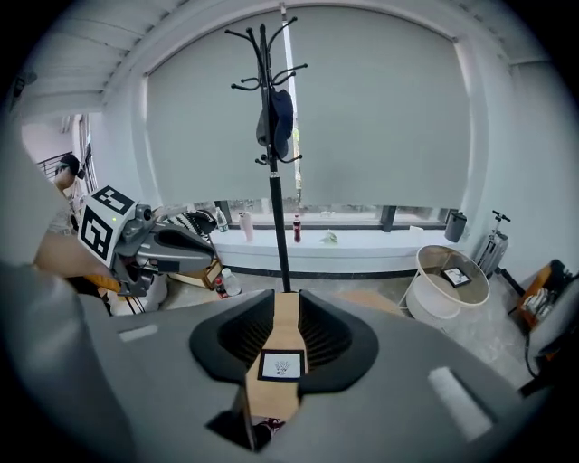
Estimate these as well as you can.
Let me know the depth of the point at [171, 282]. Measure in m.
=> around 1.224 metres
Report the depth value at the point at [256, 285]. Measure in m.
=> around 1.231 metres
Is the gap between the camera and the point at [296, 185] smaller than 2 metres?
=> yes
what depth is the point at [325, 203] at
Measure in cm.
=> around 110.6 centimetres
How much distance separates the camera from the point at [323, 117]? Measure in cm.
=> around 80.9 centimetres
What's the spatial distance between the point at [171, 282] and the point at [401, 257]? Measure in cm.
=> around 237.5 centimetres
